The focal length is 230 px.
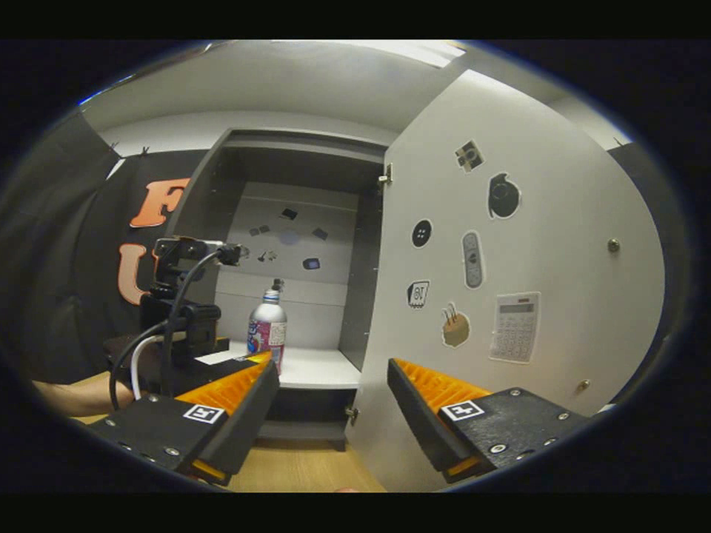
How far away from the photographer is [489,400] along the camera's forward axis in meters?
0.06

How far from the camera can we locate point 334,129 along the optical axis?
128.0cm

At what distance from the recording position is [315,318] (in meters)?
0.65

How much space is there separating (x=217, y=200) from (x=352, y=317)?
0.49 meters

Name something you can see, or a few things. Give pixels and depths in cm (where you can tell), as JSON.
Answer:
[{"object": "bottle", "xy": [267, 329], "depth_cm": 36.6}, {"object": "open door", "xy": [521, 296]}]

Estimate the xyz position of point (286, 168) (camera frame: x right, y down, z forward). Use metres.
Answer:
(-0.178, -0.310, 0.535)

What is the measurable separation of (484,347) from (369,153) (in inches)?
19.39

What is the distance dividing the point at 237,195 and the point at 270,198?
4.44 inches

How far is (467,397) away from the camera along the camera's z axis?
0.08m

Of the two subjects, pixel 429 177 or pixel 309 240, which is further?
pixel 309 240

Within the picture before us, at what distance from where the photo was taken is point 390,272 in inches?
14.64

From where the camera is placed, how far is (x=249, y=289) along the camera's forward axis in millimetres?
607

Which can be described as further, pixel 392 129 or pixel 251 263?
pixel 392 129

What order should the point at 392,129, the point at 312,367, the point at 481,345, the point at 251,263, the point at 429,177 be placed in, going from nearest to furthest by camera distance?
the point at 481,345 → the point at 429,177 → the point at 312,367 → the point at 251,263 → the point at 392,129

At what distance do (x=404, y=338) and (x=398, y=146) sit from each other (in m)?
0.42

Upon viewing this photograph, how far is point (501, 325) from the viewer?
0.486 ft

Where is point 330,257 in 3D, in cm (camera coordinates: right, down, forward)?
(-7.6, -3.0, 69.2)

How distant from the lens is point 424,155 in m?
0.30
